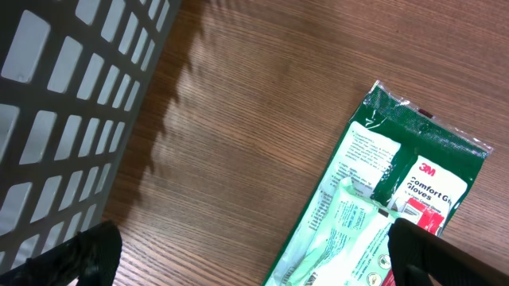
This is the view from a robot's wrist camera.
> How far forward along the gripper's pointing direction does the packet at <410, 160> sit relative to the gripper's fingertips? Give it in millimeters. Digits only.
149
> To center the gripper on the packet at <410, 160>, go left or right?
right
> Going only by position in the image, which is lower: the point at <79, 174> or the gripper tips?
the gripper tips
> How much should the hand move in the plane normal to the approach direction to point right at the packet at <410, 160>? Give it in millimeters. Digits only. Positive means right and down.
(154, 53)
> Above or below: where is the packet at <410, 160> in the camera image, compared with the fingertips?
above
